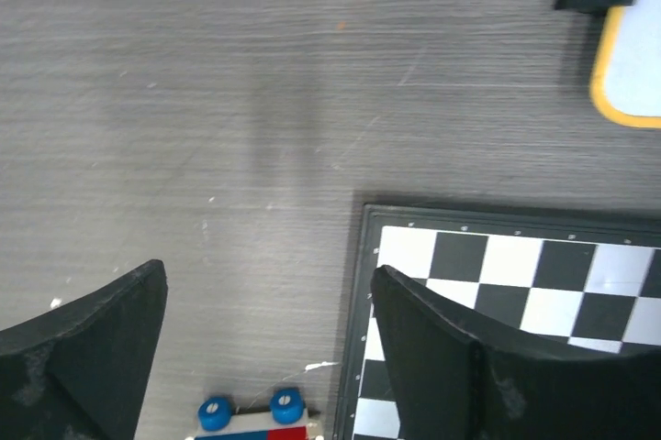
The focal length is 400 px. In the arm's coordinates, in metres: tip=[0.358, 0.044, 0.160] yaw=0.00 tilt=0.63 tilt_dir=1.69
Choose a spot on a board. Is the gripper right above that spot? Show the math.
Board: at (563, 277)
Where the gripper would land: (288, 200)
Gap right in the image ~ 0.189 m
Gap up in the image ~ -0.046 m
Image right, in the arm's axes = (cos(yaw), sin(yaw)) = (cos(0.00), sin(0.00)) = (1.000, 0.000)
Image up, in the arm's axes = (-sin(yaw), cos(yaw)) = (0.000, 1.000)
Move = gap right * image right + gap up * image up = 0.189 * (1.000, 0.000) + (-0.046) * (0.000, 1.000) = (0.189, -0.046) m
Goal = tip + move = (0.358, 0.044) + (0.189, -0.046) = (0.547, -0.002) m
Length of the move = sqrt(0.189**2 + (-0.046)**2) = 0.195 m
Lined up (within 0.02 m)? 0.195 >= 0.02, so no
